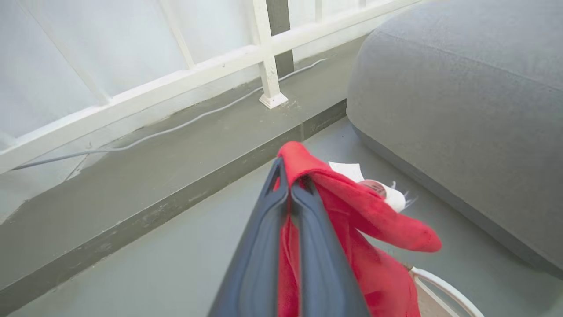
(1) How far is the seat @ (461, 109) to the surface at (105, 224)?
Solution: 70.3 centimetres.
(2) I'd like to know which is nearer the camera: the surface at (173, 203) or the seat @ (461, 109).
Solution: The seat @ (461, 109).
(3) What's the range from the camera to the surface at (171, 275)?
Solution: 43.9 centimetres.
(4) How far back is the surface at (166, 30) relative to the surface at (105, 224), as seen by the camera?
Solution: 17.9 centimetres.
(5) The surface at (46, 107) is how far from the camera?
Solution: 56.4 centimetres.
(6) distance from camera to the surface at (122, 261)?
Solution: 47.0 centimetres.
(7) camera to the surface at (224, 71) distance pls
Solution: 53.8 centimetres.
